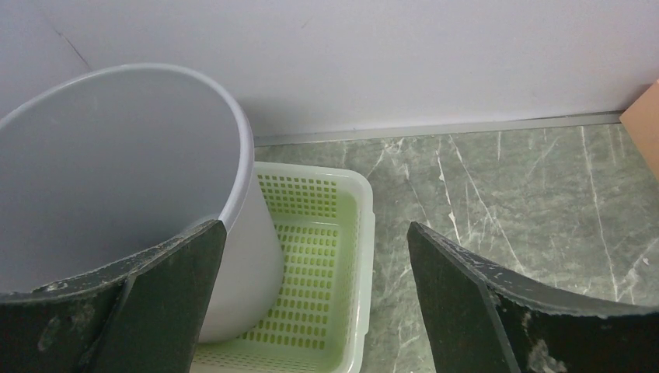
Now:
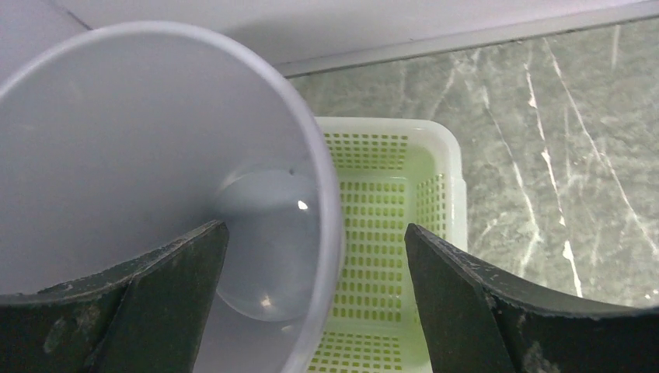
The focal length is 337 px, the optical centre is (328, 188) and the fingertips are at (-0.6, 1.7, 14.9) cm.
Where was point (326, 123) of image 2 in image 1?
[274, 167]
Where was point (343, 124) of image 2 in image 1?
[287, 169]
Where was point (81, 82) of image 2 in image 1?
[102, 100]
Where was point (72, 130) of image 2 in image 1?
[84, 131]
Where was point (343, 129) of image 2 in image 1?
[287, 173]
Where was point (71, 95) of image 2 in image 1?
[92, 107]
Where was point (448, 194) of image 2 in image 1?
[361, 227]
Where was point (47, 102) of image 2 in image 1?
[75, 108]
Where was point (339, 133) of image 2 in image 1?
[284, 176]
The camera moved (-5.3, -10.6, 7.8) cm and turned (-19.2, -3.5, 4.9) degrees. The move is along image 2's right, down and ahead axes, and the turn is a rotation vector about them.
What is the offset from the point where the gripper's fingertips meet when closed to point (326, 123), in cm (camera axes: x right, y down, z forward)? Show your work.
Same point in image 1: (274, 167)
Lens distortion: small
Corrected for the turn = (274, 167) rotated by (19.2, 3.5, -4.9) degrees = (285, 52)
Shift in y = 52 − 123 = -71 px
Pixels from centre = 52 − 188 = -136 px
Depth = (focal length × move down − pixels from centre × move ahead) ÷ shift = (337 × (-10.6) − (-136) × 7.8) ÷ (-71) = (-3572.2 − (-1060.8)) ÷ (-71) = -2511.4 ÷ (-71) = 35.4 cm
Right of the camera = (x − centre x) × depth ÷ focal length = (326 − 328) × 35.4 ÷ 337 = -0.2 cm
Down from the camera = (y − centre y) × depth ÷ focal length = (123 − 188) × 35.4 ÷ 337 = -6.8 cm
Offset = (right, down, depth) − fingertips = (-0.2, -6.8, 35.4) − (-0.6, 1.7, 14.9) = (0.4, -8.5, 20.5) cm
Between the fingers? no
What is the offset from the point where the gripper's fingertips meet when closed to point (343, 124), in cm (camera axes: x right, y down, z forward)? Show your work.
Same point in image 1: (287, 169)
Lens distortion: small
Corrected for the turn = (287, 169) rotated by (19.2, 3.5, -4.9) degrees = (299, 53)
Shift in y = 53 − 124 = -71 px
Pixels from centre = 53 − 188 = -135 px
Depth = (focal length × move down − pixels from centre × move ahead) ÷ shift = (337 × (-10.6) − (-135) × 7.8) ÷ (-71) = (-3572.2 − (-1053)) ÷ (-71) = -2519.2 ÷ (-71) = 35.5 cm
Right of the camera = (x − centre x) × depth ÷ focal length = (343 − 328) × 35.5 ÷ 337 = 1.6 cm
Down from the camera = (y − centre y) × depth ÷ focal length = (124 − 188) × 35.5 ÷ 337 = -6.7 cm
Offset = (right, down, depth) − fingertips = (1.6, -6.7, 35.5) − (-0.6, 1.7, 14.9) = (2.2, -8.4, 20.6) cm
Between the fingers? no
